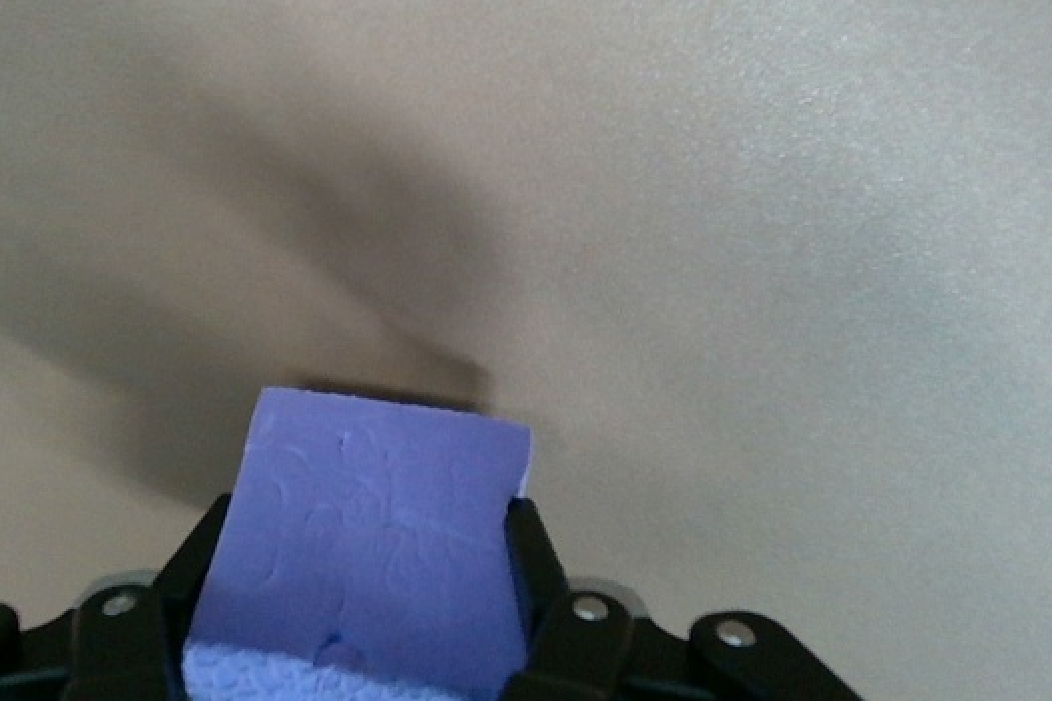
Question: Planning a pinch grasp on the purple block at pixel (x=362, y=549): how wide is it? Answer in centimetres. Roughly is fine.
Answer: 5 centimetres

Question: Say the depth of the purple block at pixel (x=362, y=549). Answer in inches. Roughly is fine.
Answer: 5 inches

